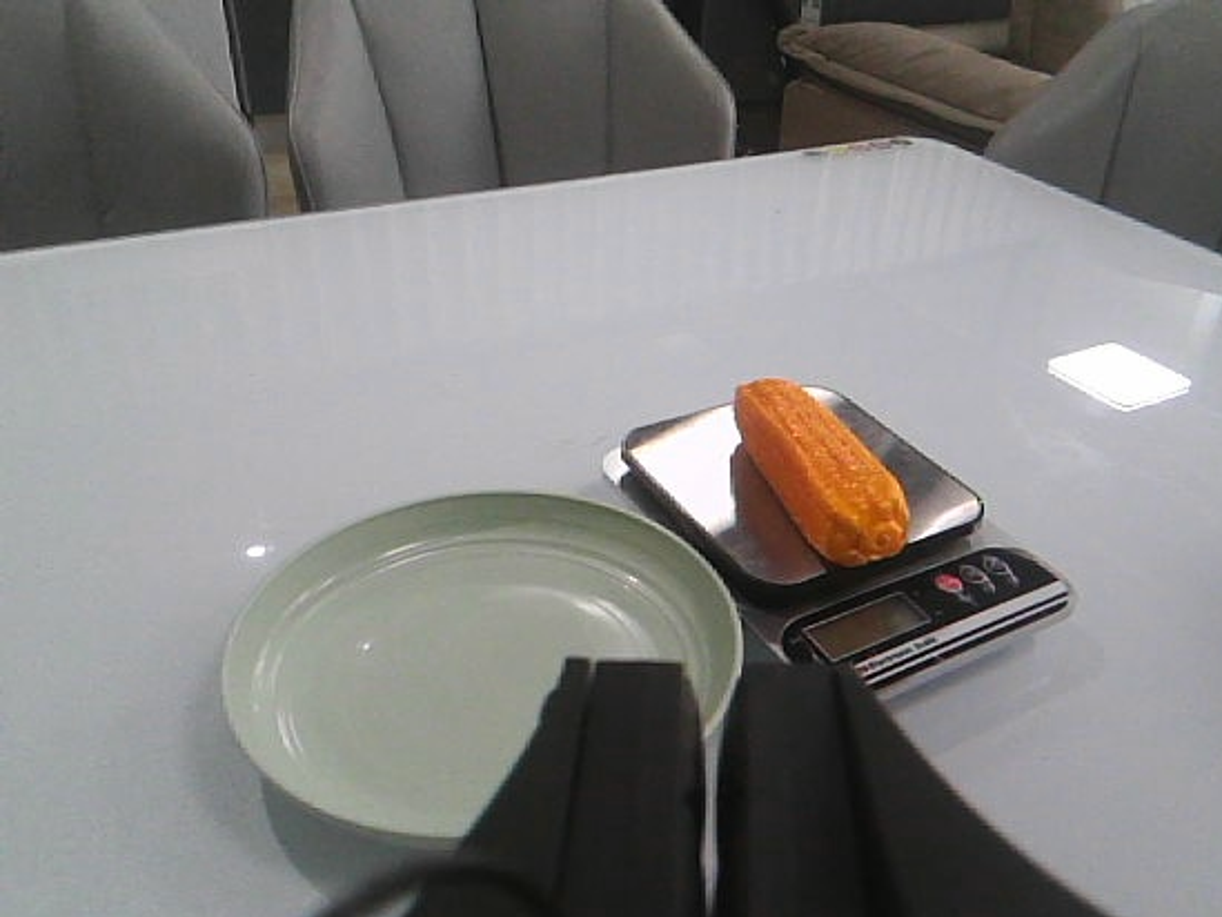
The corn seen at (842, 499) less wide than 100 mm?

yes

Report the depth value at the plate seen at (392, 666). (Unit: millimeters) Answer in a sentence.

The plate seen at (392, 666) sits 446 mm from the camera.

